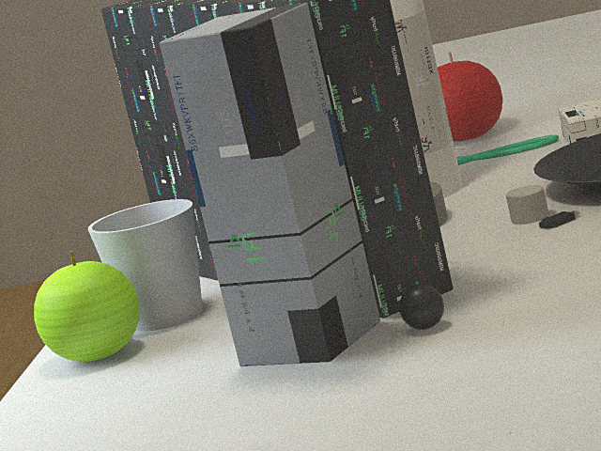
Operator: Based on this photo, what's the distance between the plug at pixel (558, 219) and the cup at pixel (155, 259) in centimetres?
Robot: about 29.2 centimetres
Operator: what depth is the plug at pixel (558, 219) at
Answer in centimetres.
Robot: about 135.5 centimetres
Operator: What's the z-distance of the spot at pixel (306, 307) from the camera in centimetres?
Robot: about 116.4 centimetres
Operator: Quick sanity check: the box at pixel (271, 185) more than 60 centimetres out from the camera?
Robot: yes
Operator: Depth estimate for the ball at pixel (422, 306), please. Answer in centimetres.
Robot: about 117.4 centimetres
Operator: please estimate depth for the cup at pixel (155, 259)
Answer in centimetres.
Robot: about 131.6 centimetres
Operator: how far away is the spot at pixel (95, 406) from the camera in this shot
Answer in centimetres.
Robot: about 119.2 centimetres
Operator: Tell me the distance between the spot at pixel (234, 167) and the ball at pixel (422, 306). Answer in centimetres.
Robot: about 14.6 centimetres
